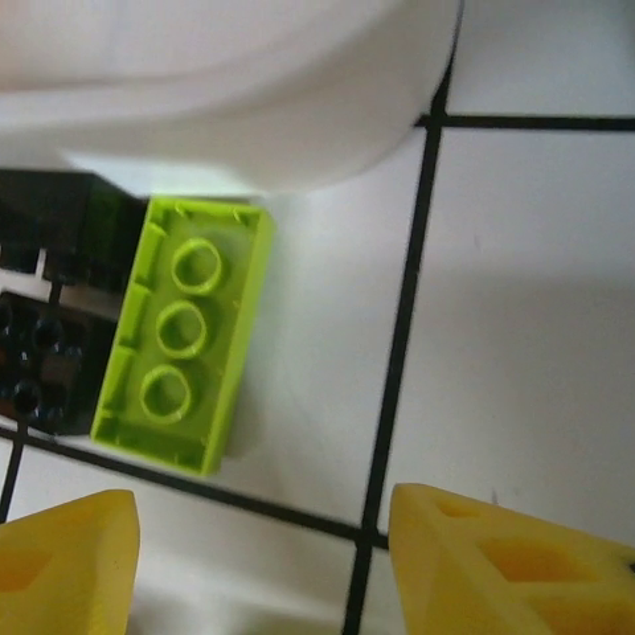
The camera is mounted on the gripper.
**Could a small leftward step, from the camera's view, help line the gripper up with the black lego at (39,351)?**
yes

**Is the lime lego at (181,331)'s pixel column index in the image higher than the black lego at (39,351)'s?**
yes

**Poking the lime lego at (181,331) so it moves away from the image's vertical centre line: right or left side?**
right

